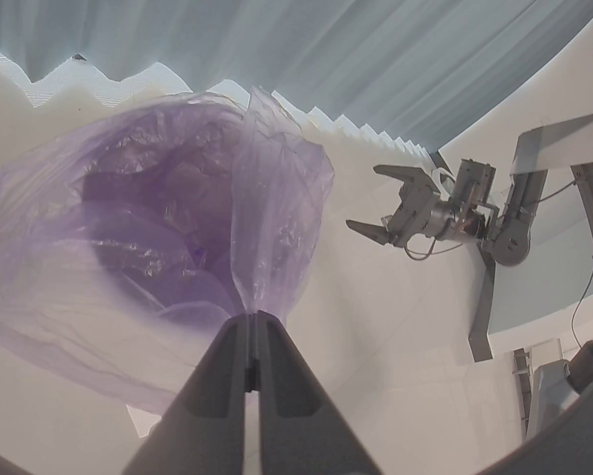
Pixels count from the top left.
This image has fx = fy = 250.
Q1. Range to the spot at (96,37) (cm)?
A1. Roughly 30.4 cm.

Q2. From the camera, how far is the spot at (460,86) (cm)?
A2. Somewhere near 108.2 cm.

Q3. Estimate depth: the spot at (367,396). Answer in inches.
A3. I'd say 22.6 in.

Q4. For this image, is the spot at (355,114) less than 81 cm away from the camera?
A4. Nope

